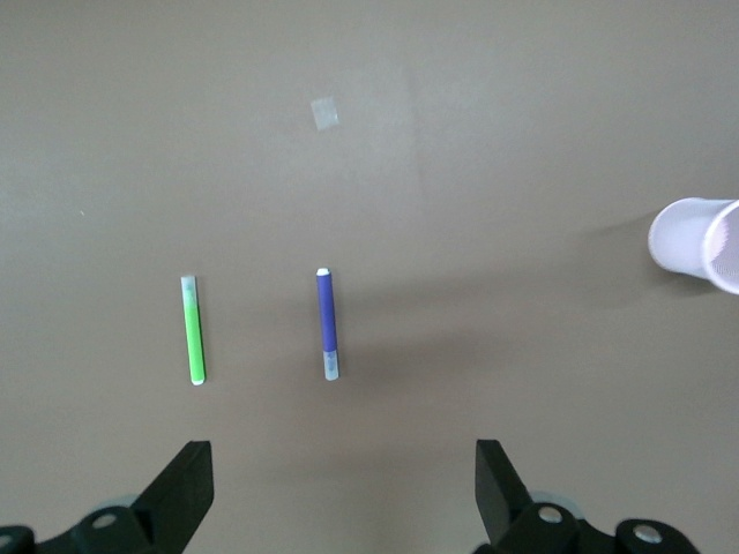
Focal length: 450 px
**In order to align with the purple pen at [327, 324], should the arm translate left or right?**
Left

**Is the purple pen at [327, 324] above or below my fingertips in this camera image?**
Above

